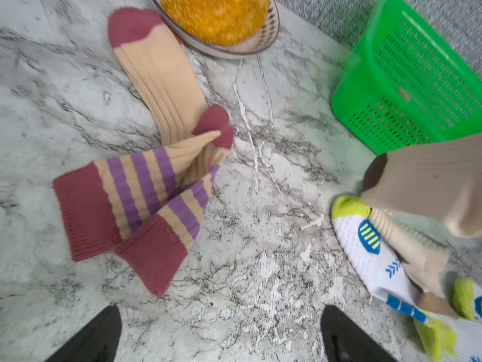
| jaw tip to the sock @ x=454, y=182 distance | 10 inches |
